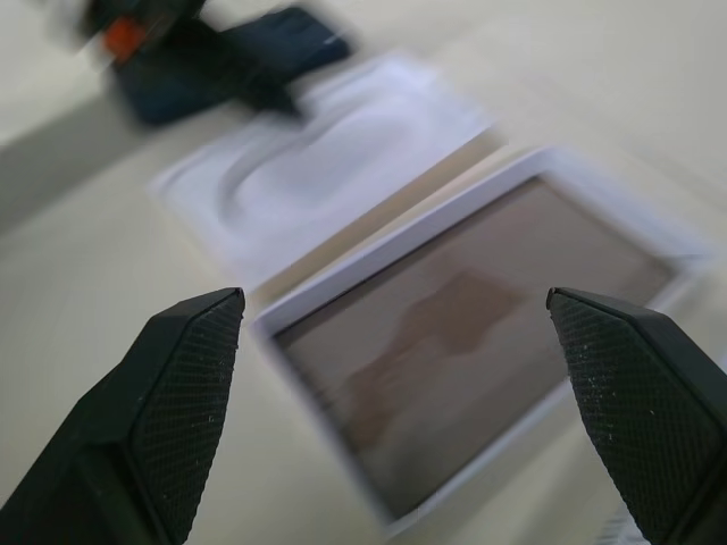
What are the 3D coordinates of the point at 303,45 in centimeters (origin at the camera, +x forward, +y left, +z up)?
(30.0, 3.6, 15.2)

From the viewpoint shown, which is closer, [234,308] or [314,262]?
[234,308]

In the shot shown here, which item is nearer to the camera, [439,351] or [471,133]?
[439,351]

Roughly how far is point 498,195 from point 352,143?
0.09 meters

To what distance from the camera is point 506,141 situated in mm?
259

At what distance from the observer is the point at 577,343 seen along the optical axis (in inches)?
3.59

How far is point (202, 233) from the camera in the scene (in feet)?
0.77

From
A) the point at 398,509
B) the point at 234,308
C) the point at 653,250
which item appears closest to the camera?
the point at 234,308

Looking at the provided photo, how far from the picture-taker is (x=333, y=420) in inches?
6.71

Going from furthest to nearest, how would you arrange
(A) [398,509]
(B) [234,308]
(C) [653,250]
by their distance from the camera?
(C) [653,250] > (A) [398,509] > (B) [234,308]

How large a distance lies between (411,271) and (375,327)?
0.03 m

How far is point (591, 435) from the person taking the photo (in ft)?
0.28

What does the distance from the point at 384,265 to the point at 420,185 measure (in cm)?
5.5

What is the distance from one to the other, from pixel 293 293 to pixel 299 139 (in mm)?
107

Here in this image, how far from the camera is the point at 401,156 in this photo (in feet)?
0.83

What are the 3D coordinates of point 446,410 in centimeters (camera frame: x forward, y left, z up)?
(17.1, -3.4, -5.3)

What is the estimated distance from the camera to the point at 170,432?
0.06 meters

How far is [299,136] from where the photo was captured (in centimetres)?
26.3

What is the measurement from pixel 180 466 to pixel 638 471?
2.77 inches

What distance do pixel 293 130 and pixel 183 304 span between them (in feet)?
0.67

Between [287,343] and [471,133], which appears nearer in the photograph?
[287,343]

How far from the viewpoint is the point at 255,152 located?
25.8 cm

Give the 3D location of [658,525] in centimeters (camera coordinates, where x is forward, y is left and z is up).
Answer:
(6.5, -4.4, -3.7)
